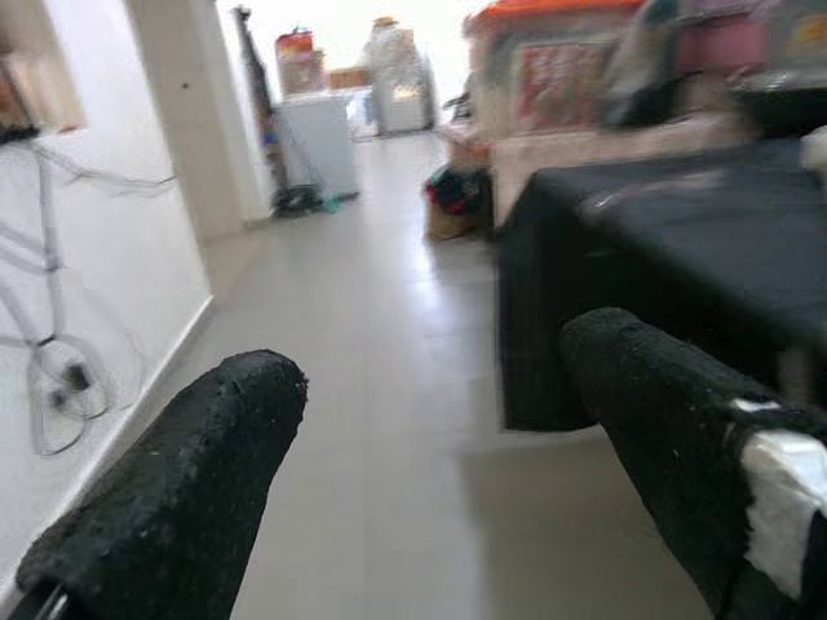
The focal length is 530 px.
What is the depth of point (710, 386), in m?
0.068
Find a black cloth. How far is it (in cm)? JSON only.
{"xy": [157, 545], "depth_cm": 5.9}
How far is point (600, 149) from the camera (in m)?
1.183
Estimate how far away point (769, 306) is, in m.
0.386
